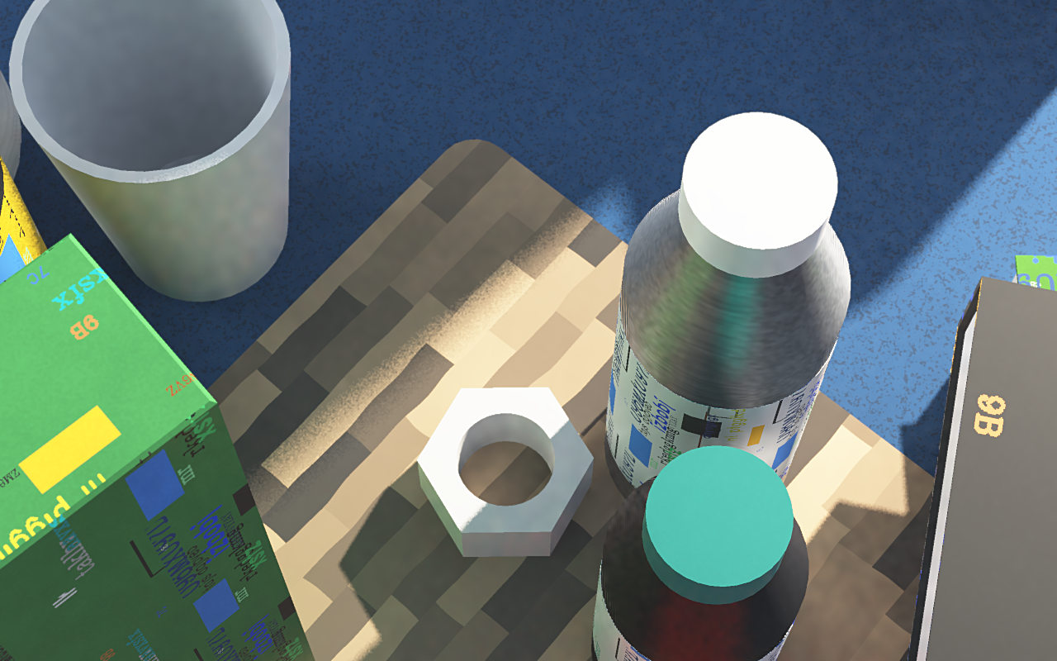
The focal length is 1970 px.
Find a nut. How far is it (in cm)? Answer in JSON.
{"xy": [495, 424], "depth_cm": 50.7}
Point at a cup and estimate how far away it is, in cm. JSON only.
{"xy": [167, 116], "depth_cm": 53.2}
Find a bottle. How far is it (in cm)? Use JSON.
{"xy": [701, 564], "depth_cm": 39.6}
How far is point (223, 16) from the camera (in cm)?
49.3
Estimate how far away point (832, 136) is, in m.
0.557
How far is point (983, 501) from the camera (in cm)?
44.6
